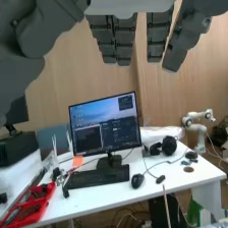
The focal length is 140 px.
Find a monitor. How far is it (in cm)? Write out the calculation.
Pixel: (106, 123)
Edge pixels: (71, 130), (137, 119)
Size in the image = sqrt((137 - 71)^2 + (130 - 119)^2) = 67 px
True size: about 53.4 cm
Depth = focal length * true size / size in the image = 140 * 53.4 / 67 = 111.6 cm
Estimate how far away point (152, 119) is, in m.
2.635
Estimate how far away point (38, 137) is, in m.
2.607
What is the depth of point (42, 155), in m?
2.526
